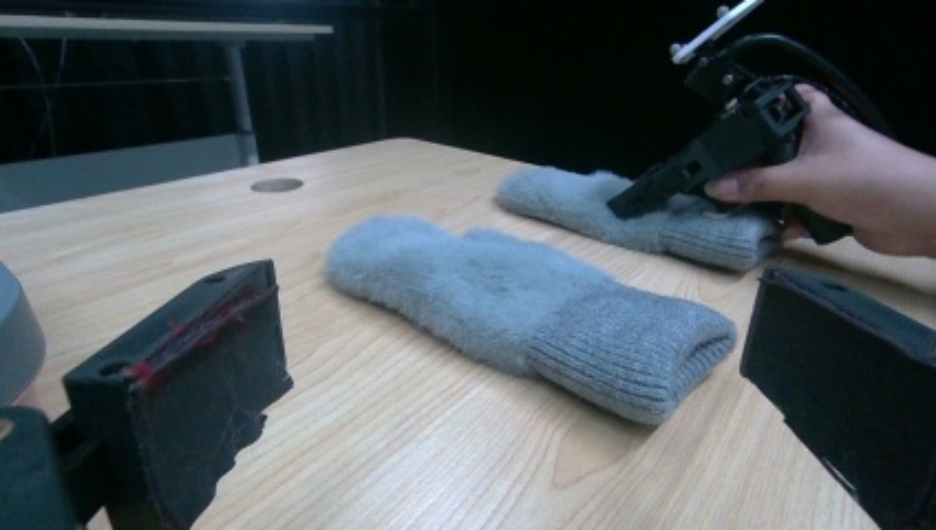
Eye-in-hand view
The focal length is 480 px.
What's the span of the grey wool at (528,310) along its longest direction?
21.0 cm
